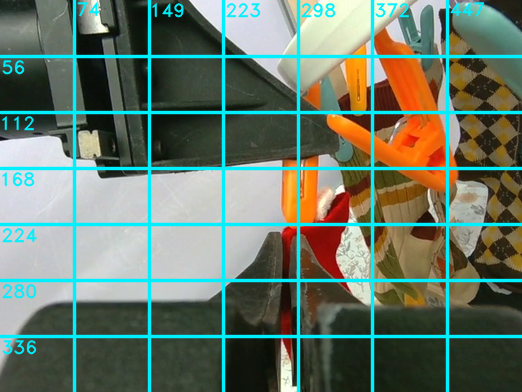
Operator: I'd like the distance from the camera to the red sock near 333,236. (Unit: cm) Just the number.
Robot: 17.1
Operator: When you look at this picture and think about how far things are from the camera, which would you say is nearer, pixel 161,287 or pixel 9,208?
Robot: pixel 9,208
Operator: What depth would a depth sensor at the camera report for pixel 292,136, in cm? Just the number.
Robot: 14.8
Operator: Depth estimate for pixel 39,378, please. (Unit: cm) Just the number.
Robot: 3.1
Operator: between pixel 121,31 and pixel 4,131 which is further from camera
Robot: pixel 4,131
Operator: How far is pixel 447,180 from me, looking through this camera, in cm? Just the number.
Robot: 14.0
